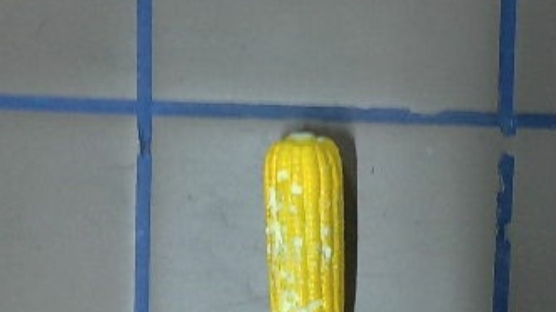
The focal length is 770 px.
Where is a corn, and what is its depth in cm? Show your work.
Pixel: (303, 164)
Opposite edges: (269, 280), (343, 277)
Span in the image = sqrt((343 - 269)**2 + (280 - 277)**2) = 74 px
Real span ~ 4.5 cm
Distance = focal length * real span / span in the image = 770 * 4.5 / 74 = 46.8 cm
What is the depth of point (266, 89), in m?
0.509
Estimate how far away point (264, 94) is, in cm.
51.0
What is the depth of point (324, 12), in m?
0.504
